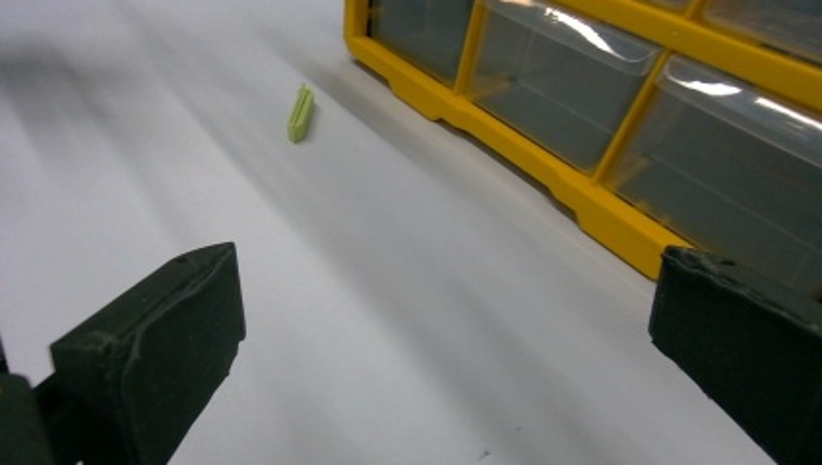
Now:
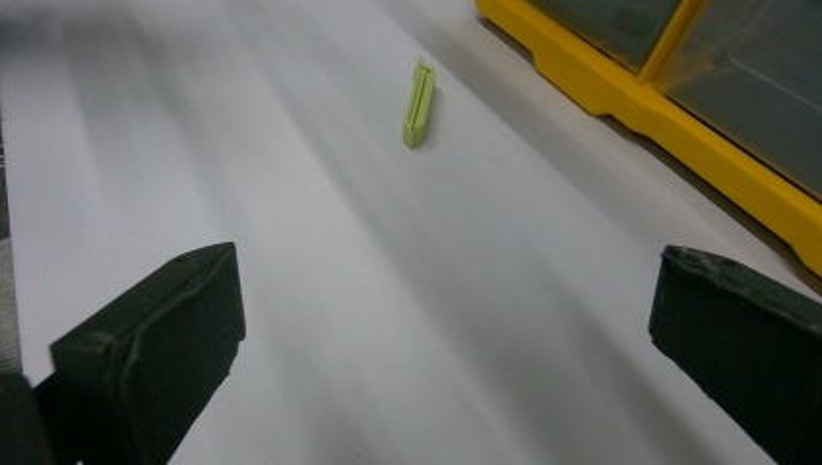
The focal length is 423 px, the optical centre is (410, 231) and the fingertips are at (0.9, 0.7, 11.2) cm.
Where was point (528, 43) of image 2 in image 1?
[386, 75]
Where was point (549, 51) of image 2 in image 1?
[400, 79]
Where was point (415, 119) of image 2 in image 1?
[297, 121]
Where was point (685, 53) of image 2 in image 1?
[483, 76]
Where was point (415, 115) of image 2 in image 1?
[297, 118]
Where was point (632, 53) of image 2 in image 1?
[450, 76]
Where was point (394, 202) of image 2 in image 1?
[287, 182]
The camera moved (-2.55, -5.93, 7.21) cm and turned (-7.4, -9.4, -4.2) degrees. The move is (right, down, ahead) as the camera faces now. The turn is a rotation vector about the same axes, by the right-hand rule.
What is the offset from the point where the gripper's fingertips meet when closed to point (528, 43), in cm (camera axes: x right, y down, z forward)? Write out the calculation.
In image 1: (386, 75)
Lens distortion: small
With the camera's turn undone = (386, 75) rotated by (7.4, 9.4, 4.2) degrees = (471, 9)
Shift in x = 471 − 528 = -57 px
Pixels from centre = 471 − 410 = 61 px
Depth = (focal length × move right − pixels from centre × move ahead) / shift = (423 × (-2.55) − 61 × 7.21) / (-57) = (-1078.65 − 439.81) / (-57) = -1518.46 / (-57) = 26.6 cm
Right of the camera = (x − centre x) × depth / focal length = (528 − 410) × 26.6 / 423 = 7.4 cm
Down from the camera = (y − centre y) × depth / focal length = (43 − 231) × 26.6 / 423 = -11.8 cm
From the fingertips = (right, down, depth) − fingertips = (7.4, -11.8, 26.6) − (0.9, 0.7, 11.2) = (6.5, -12.5, 15.4) cm
Between the fingers? no
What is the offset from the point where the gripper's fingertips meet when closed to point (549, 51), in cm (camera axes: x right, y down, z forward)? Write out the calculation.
In image 1: (400, 79)
Lens distortion: small
With the camera's turn undone = (400, 79) rotated by (7.4, 9.4, 4.2) degrees = (485, 14)
Shift in x = 485 − 549 = -64 px
Pixels from centre = 485 − 410 = 75 px
Depth = (focal length × move right − pixels from centre × move ahead) / shift = (423 × (-2.55) − 75 × 7.21) / (-64) = (-1078.65 − 540.75) / (-64) = -1619.4 / (-64) = 25.3 cm
Right of the camera ≈ 8.4 cm
Down from the camera ≈ -10.9 cm
From the fingertips = (right, down, depth) − fingertips = (8.4, -10.9, 25.3) − (0.9, 0.7, 11.2) = (7.5, -11.6, 14.1) cm
Between the fingers? no
